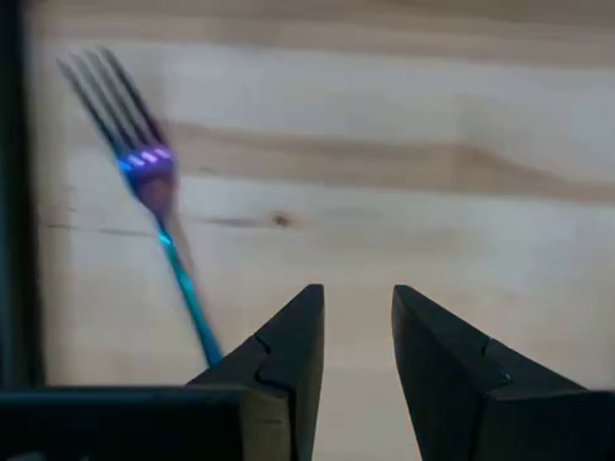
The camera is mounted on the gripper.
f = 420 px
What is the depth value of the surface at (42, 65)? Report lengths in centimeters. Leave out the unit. 18.8
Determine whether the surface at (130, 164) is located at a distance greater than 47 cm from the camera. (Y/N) N
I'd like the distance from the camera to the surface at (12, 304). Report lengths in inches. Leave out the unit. 7.9
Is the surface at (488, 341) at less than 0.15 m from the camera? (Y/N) Y
